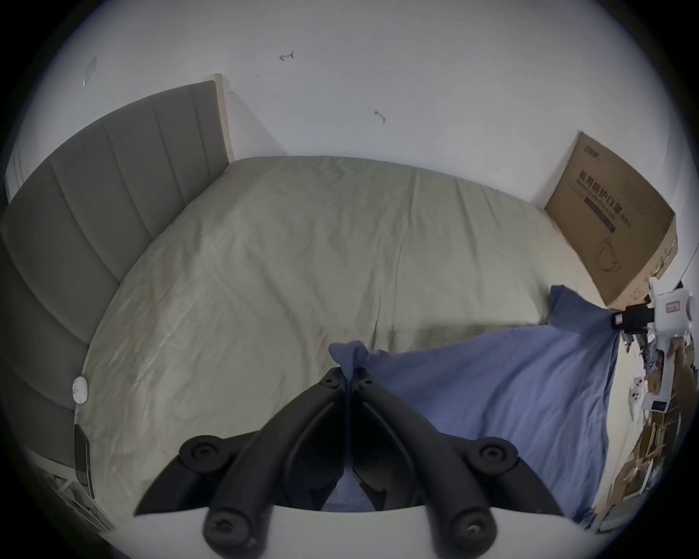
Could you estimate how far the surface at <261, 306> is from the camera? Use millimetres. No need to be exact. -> The surface at <261, 306> is at a depth of 271mm.
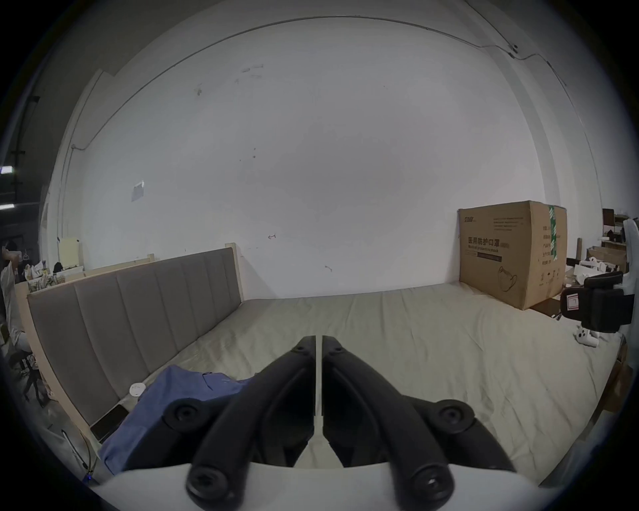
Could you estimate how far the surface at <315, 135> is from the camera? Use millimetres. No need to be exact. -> The surface at <315, 135> is at a depth of 1037mm.
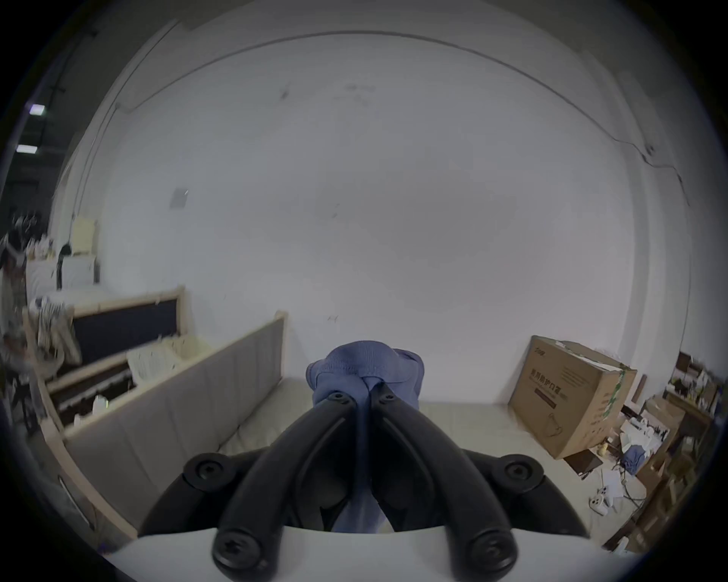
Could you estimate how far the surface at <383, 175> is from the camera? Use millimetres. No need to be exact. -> The surface at <383, 175> is at a depth of 1046mm.
